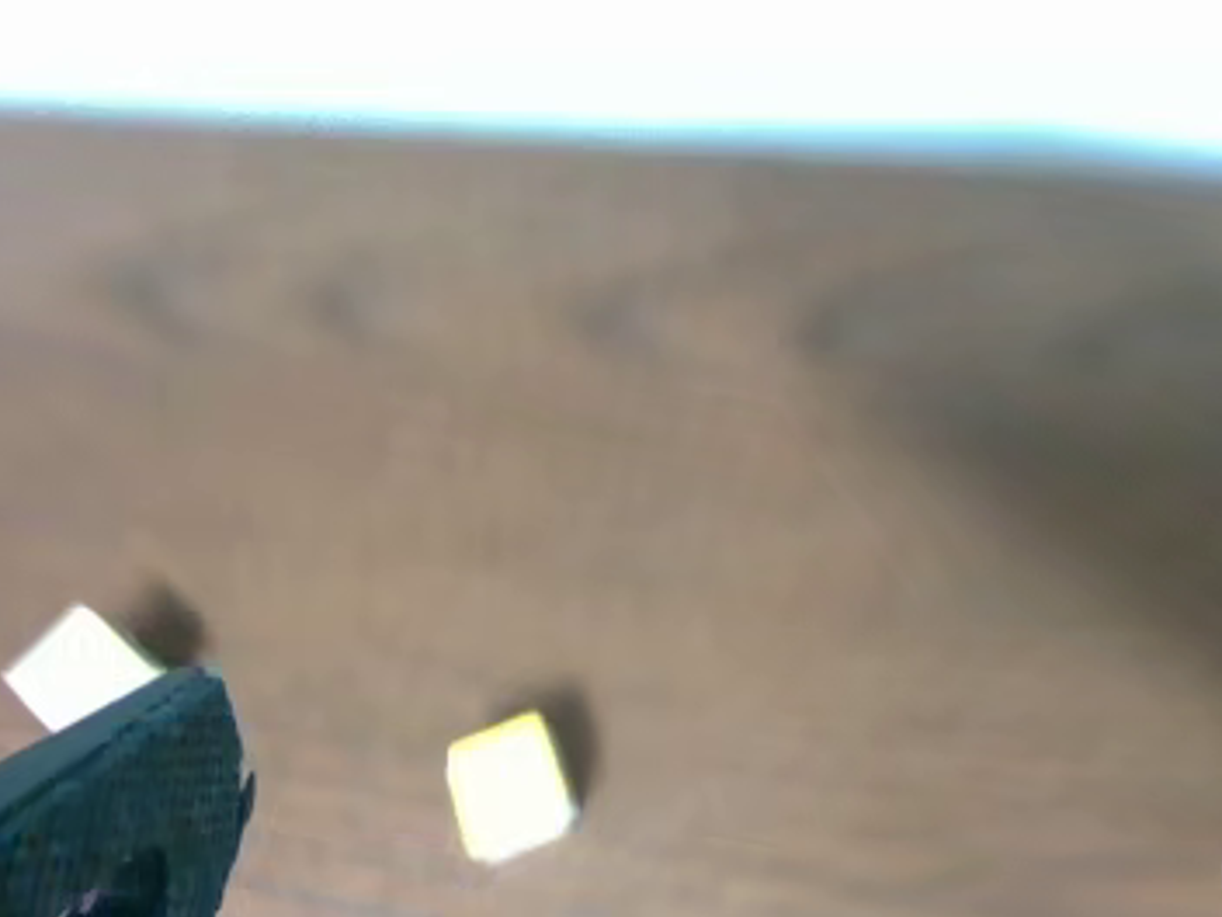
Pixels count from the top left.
Measured side to side, is the block at <512, 797> larger than 2 inches? (Y/N) N
